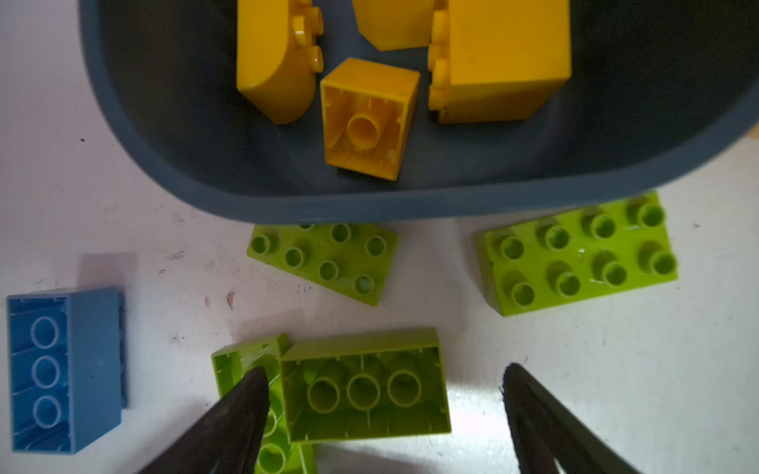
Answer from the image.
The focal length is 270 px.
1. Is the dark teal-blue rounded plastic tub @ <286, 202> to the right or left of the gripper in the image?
left
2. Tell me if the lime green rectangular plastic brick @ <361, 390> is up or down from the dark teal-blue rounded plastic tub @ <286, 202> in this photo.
down
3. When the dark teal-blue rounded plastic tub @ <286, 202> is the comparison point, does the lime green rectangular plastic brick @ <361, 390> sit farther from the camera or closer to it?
farther
